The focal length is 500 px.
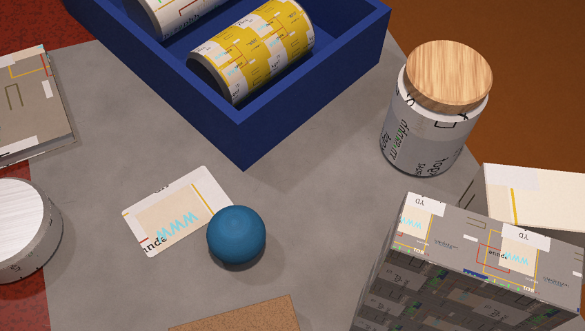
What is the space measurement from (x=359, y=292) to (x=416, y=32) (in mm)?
1548

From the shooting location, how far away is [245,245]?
39.0 cm

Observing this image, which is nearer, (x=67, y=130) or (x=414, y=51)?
(x=414, y=51)

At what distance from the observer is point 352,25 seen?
1.727ft

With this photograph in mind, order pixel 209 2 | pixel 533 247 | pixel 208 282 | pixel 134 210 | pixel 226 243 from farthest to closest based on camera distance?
pixel 209 2
pixel 134 210
pixel 208 282
pixel 226 243
pixel 533 247

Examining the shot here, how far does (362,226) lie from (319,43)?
8.78 inches

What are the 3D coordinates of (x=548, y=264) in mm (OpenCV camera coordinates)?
(126, 49, 246)

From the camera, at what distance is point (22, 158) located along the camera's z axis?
0.471 meters

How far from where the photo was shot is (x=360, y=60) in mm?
508

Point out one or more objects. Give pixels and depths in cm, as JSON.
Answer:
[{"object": "can", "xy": [254, 49], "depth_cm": 46.8}, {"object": "jar", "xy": [434, 106], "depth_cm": 38.9}, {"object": "card", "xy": [176, 210], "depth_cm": 44.8}, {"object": "ball", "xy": [236, 234], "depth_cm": 38.8}]

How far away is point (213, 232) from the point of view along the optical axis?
39.4 centimetres

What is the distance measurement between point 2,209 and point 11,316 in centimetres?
8.6

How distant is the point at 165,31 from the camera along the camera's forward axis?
52.1 centimetres

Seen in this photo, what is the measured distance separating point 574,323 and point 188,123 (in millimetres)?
384

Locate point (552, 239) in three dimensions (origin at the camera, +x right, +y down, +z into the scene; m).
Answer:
(0.131, 0.037, 0.253)

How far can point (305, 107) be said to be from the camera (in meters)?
0.483

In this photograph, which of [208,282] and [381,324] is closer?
[381,324]

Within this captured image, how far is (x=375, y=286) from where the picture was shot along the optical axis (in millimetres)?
297
